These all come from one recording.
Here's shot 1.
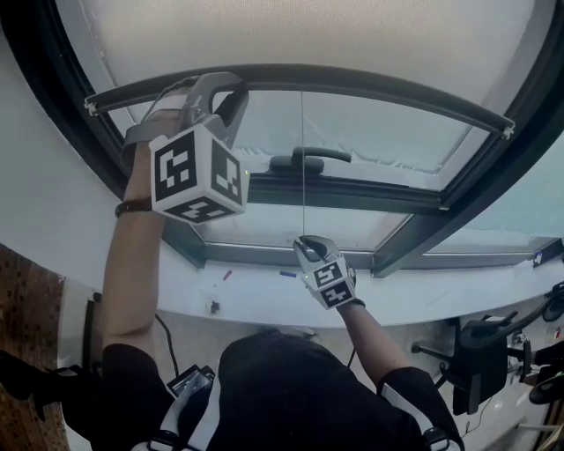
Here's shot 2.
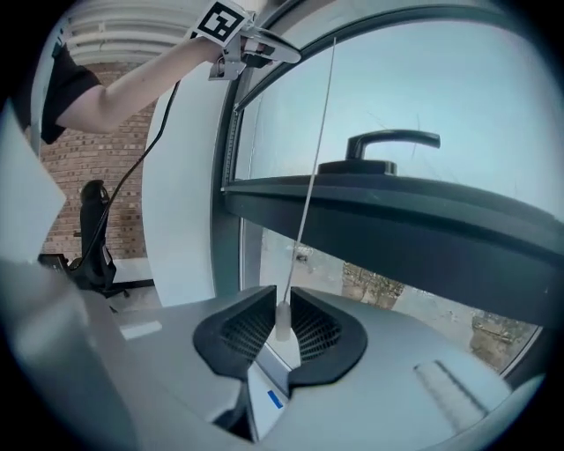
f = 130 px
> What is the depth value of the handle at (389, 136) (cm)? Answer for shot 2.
around 12.8 cm
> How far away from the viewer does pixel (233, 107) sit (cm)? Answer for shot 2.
around 37.0 cm
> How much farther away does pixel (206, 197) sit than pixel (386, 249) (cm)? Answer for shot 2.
around 32.1 cm
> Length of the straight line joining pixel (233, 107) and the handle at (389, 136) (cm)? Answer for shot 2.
around 49.4 cm
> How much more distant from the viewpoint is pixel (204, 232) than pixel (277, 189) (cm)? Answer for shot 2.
around 22.4 cm
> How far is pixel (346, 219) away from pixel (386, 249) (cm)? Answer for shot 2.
around 5.6 cm
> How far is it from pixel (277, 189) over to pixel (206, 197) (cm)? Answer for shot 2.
around 33.9 cm
